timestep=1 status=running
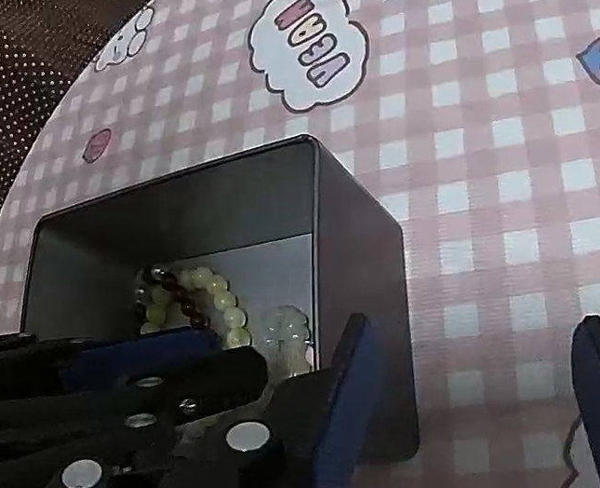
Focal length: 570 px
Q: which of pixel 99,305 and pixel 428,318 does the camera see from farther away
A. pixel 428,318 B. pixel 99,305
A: B. pixel 99,305
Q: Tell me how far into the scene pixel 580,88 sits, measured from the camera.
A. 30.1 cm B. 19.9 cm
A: B. 19.9 cm
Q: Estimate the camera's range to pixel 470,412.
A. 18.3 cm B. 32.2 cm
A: A. 18.3 cm
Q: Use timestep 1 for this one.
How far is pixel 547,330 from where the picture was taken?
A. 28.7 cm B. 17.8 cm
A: B. 17.8 cm
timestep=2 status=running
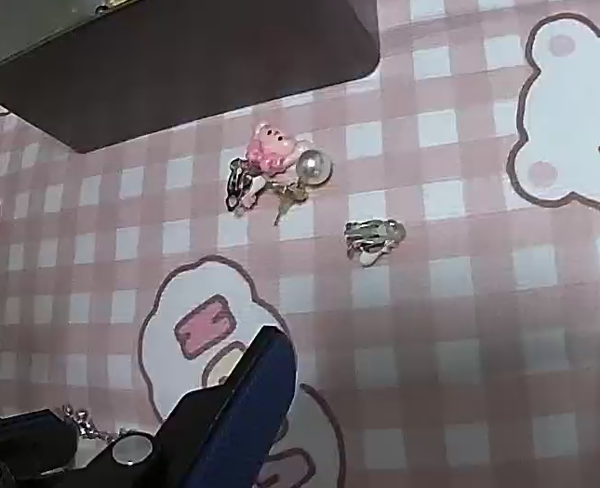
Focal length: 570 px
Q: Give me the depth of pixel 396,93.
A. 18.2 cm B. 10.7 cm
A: A. 18.2 cm
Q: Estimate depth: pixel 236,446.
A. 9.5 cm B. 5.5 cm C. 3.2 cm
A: A. 9.5 cm
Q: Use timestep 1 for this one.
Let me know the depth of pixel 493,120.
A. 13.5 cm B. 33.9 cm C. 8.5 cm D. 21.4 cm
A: D. 21.4 cm
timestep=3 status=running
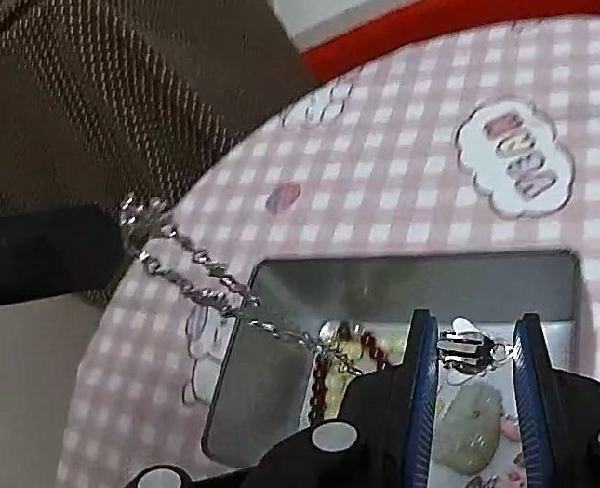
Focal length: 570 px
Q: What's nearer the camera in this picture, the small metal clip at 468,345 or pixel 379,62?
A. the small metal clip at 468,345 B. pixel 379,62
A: A. the small metal clip at 468,345
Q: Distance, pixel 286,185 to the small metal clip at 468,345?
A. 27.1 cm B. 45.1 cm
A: A. 27.1 cm
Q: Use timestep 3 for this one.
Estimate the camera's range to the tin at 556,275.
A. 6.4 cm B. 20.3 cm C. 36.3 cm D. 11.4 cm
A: B. 20.3 cm
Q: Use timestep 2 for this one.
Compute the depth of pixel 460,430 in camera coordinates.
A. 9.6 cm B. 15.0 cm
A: B. 15.0 cm
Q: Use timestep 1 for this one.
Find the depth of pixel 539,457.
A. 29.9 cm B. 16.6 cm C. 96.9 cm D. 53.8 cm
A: B. 16.6 cm
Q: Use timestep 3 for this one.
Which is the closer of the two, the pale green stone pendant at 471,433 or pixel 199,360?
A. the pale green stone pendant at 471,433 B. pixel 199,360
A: A. the pale green stone pendant at 471,433
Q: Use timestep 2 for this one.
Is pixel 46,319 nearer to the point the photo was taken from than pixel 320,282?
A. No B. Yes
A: A. No
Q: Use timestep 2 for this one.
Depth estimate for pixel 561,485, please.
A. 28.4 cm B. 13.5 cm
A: B. 13.5 cm
